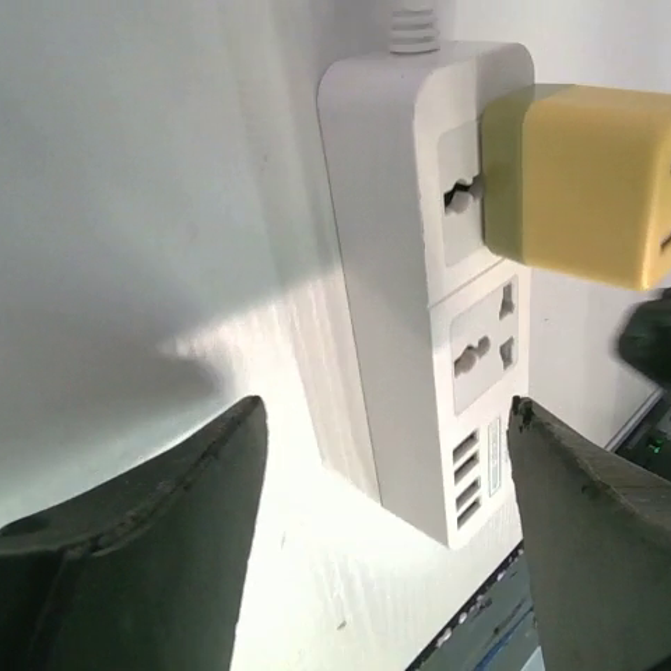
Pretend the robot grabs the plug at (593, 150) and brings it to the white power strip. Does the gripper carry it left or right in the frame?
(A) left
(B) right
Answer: (A)
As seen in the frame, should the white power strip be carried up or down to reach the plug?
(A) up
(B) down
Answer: (A)
